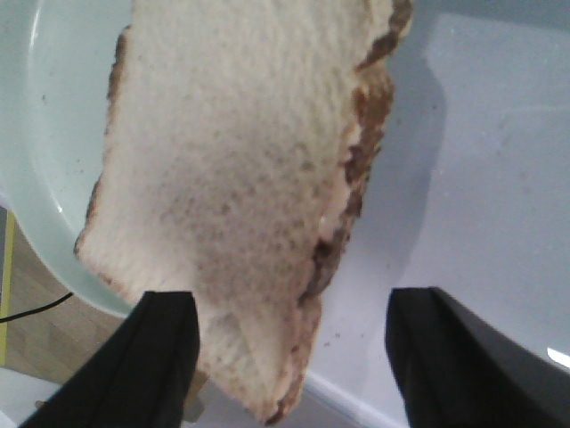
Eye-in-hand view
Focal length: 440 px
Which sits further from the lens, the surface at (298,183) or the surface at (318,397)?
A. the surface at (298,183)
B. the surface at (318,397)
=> B
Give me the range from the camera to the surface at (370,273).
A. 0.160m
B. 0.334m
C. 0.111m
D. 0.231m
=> A
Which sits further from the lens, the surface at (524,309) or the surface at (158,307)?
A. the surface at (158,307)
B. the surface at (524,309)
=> B
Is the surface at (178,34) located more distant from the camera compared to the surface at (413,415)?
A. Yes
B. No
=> A
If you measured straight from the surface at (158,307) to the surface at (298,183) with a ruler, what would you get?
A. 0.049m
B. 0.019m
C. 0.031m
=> A
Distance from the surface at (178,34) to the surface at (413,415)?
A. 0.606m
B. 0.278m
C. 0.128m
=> C
